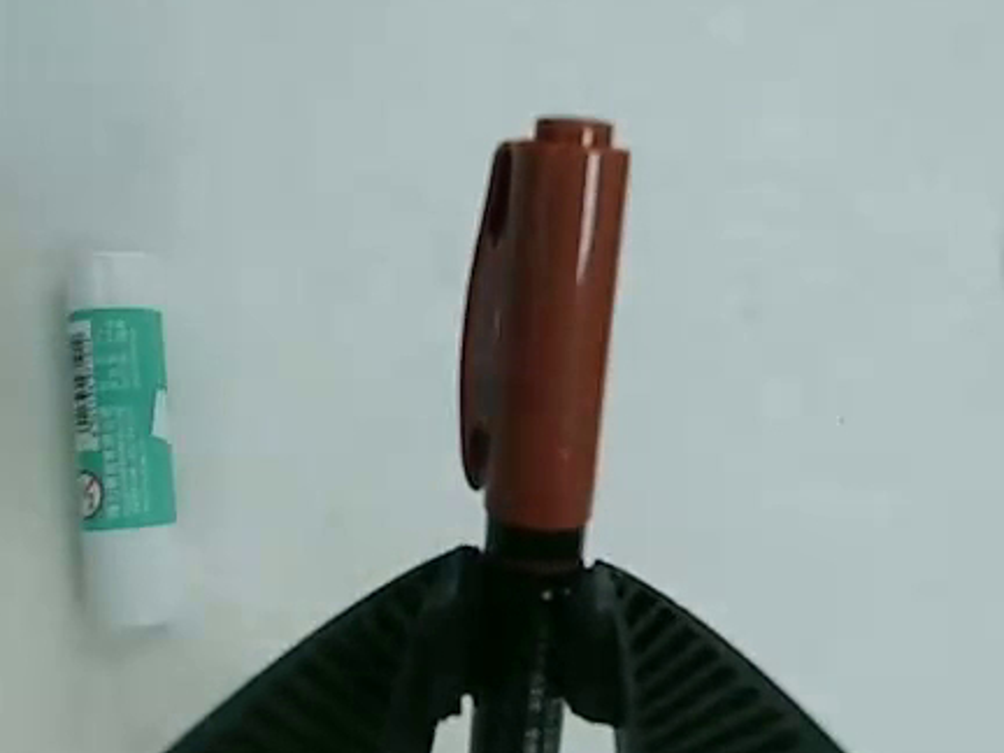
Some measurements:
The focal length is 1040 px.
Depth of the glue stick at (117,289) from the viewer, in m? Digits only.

0.252

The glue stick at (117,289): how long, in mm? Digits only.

90

